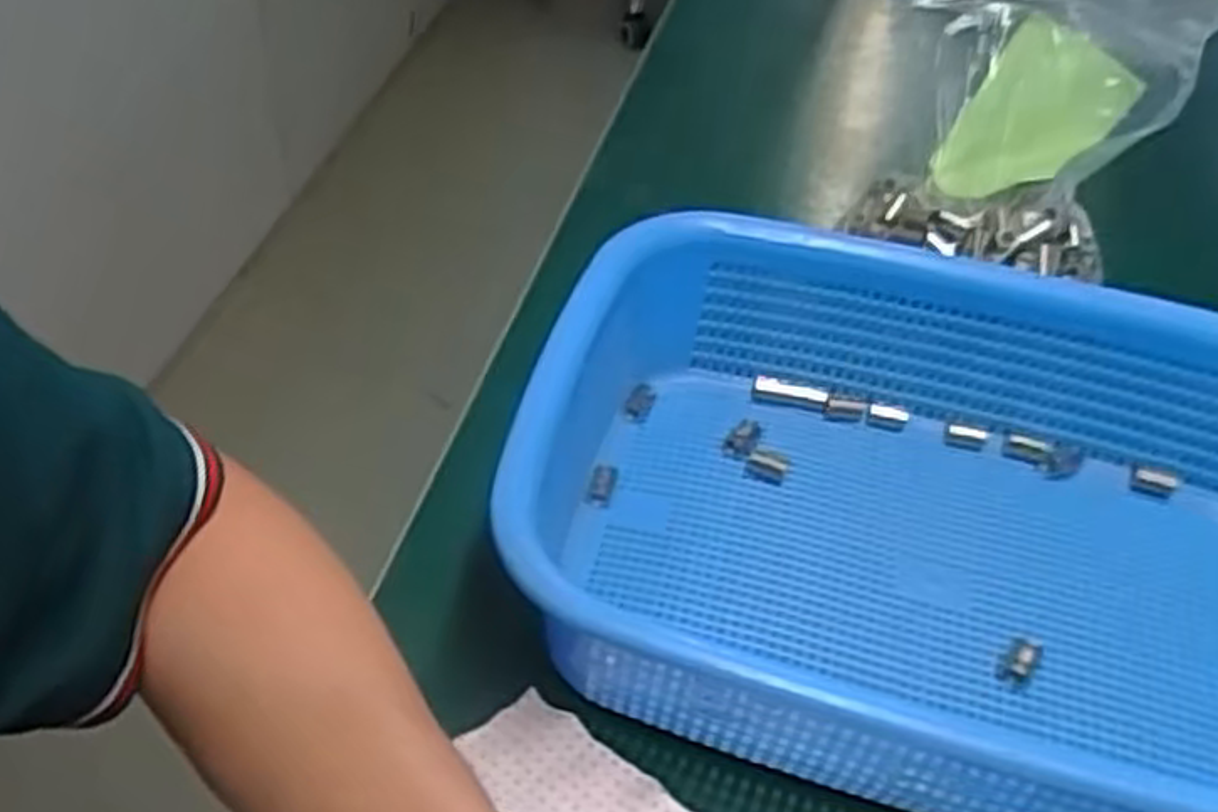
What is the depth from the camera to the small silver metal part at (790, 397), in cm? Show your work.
Edges: (751, 387), (828, 402)
Real span parallel to the image plane ≈ 3.2 cm
Span in the image = √((828 - 751)² + (402 - 387)²) = 78 px
Focal length ≈ 1150 px
Depth = focal length · real span / span in the image = 1150 · 3.2 / 78 = 47.2 cm
